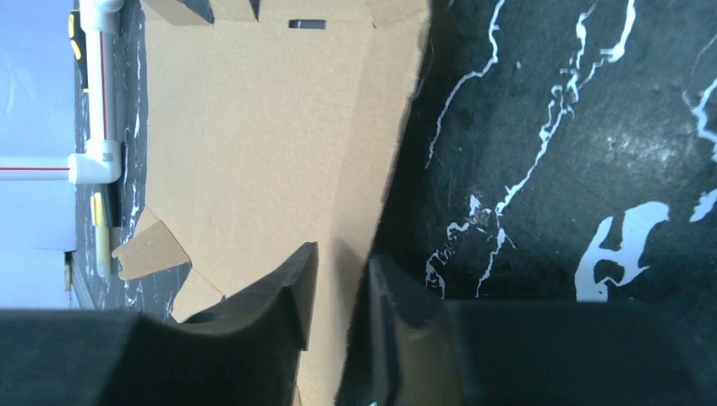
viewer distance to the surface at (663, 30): 8.7 centimeters
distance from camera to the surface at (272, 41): 20.0 centimeters
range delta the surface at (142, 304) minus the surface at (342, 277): 24.5 centimeters
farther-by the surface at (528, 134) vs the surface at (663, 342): 7.8 centimeters
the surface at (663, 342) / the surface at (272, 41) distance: 21.0 centimeters
